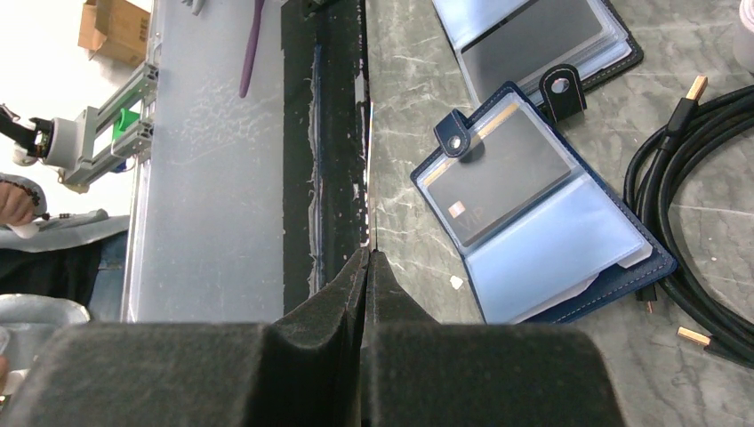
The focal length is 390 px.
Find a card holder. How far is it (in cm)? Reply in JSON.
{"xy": [545, 257], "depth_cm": 22.3}
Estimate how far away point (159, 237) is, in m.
0.612
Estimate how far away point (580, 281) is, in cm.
20.1
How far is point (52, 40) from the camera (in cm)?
214.9
